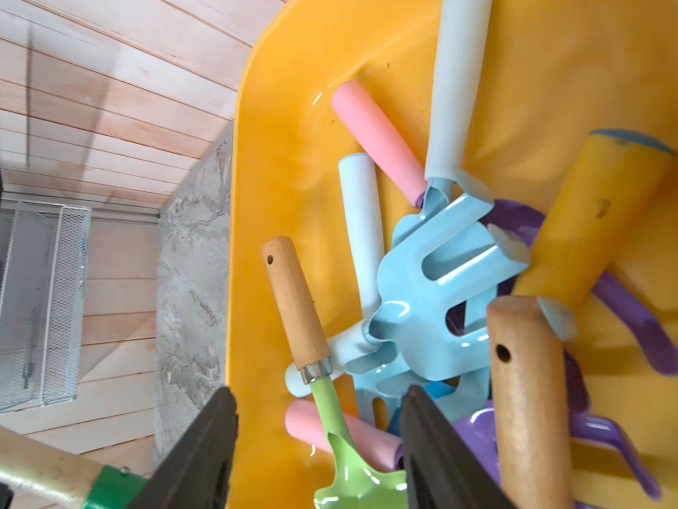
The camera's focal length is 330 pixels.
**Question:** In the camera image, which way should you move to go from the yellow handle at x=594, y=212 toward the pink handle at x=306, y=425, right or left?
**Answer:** left

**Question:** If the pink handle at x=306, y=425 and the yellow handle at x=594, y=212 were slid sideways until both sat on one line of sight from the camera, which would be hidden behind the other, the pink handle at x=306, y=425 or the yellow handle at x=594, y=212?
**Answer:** the pink handle

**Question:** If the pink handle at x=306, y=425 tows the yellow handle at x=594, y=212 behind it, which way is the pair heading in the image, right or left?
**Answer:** left

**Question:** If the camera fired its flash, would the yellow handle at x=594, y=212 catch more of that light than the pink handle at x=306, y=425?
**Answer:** yes

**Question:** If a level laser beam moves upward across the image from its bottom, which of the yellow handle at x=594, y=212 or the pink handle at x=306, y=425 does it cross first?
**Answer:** the pink handle

